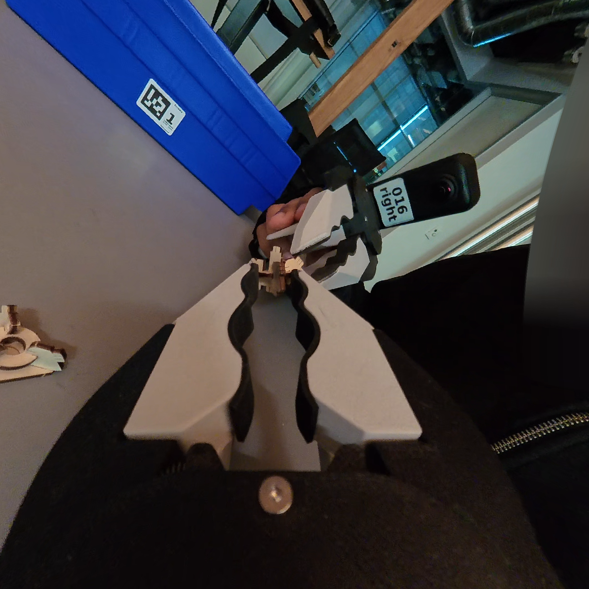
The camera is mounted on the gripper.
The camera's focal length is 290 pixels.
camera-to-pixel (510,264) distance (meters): 0.306
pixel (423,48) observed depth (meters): 4.736
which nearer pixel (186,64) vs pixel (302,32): pixel (186,64)
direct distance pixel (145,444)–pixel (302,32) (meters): 1.629
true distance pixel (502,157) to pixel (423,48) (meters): 3.379
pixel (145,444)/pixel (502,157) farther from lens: pixel (502,157)
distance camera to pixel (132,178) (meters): 0.237
